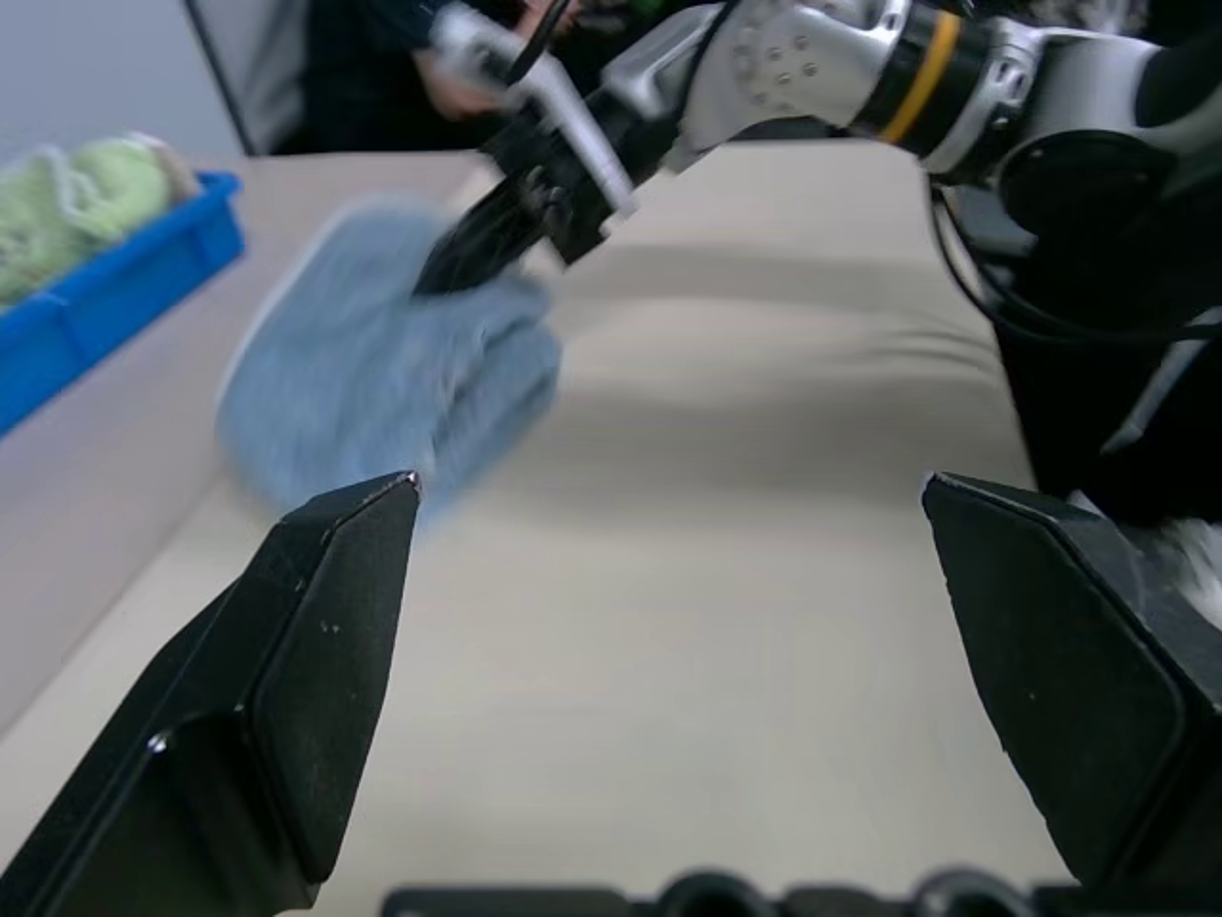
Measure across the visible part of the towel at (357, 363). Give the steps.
Physical span: about 13.6 cm
Edges: (269, 303), (496, 458)
Span in the image = sqrt((496 - 269)^2 + (458 - 303)^2) = 275 px
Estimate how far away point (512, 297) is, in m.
0.354
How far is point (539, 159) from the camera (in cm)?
32.0
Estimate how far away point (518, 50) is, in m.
0.314
